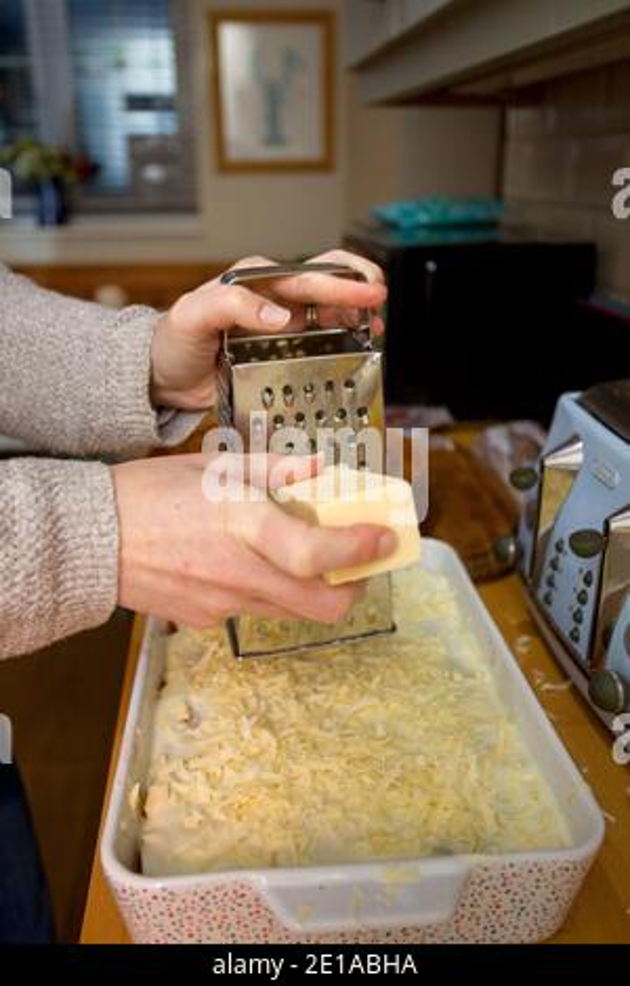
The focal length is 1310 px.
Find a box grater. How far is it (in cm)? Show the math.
Position in the image: (303, 420)
Edges: (295, 265), (316, 642)
Apparent span = sqrt((316 - 295)^2 + (642 - 265)^2) = 378 px
Actual span ≈ 21.9 cm
Depth = focal length * actual span / apparent span = 1310 * 21.9 / 378 = 75.9 cm
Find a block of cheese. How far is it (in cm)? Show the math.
Position in the image: (358, 508)
Edges: (280, 487), (418, 544)
Apparent span = sqrt((418 - 280)^2 + (544 - 487)^2) = 149 px
Actual span ≈ 7.2 cm
Depth = focal length * actual span / apparent span = 1310 * 7.2 / 149 = 63.3 cm
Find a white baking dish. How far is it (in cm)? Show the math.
Position in the image: (374, 884)
Edges: (106, 867), (601, 825)
Apparent span = sqrt((601 - 106)^2 + (867 - 825)^2) = 497 px
Actual span ≈ 23.5 cm
Depth = focal length * actual span / apparent span = 1310 * 23.5 / 497 = 61.9 cm
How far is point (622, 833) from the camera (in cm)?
70.6
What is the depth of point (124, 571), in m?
0.637
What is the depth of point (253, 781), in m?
0.693
